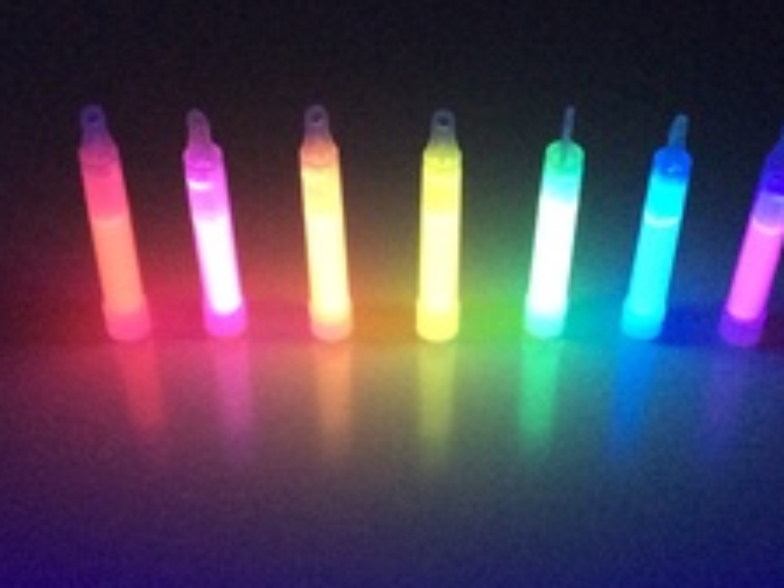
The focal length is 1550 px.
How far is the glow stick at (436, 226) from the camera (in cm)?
51.8
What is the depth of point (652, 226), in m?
0.513
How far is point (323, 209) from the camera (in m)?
0.512
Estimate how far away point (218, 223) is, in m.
0.511
